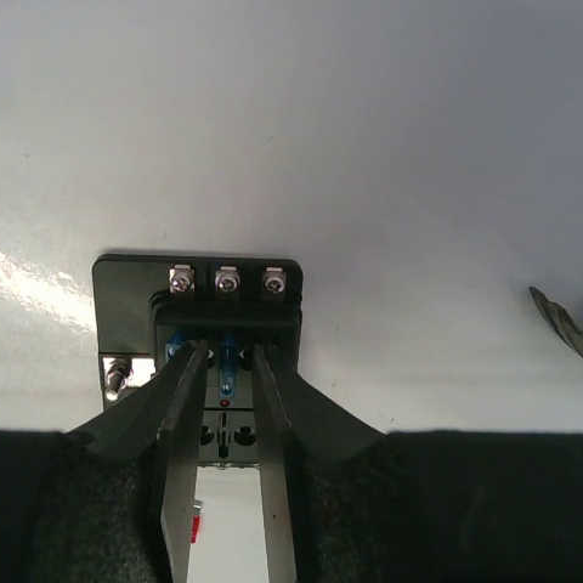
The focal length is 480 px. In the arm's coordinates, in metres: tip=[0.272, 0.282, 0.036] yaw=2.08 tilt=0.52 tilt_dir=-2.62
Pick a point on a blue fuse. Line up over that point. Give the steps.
Blue fuse: at (227, 367)
Going straight down, the gripper lands at: (220, 347)
Error right in the image ≈ 0.002 m
Error up in the image ≈ -0.006 m
Image right, in the arm's axes = (cos(yaw), sin(yaw)) = (cos(2.08), sin(2.08)) = (-0.487, 0.873)
Image up, in the arm's axes = (-sin(yaw), cos(yaw)) = (-0.873, -0.487)
Move = error right × image right + error up × image up = 0.002 × (-0.487, 0.873) + (-0.006) × (-0.873, -0.487) = (0.004, 0.005) m
Goal = tip + move = (0.272, 0.282) + (0.004, 0.005) = (0.276, 0.287) m
Length of the move = √(0.004² + 0.005²) = 0.006 m
Lined up already (within 0.02 m)? 0.006 < 0.02, so yes
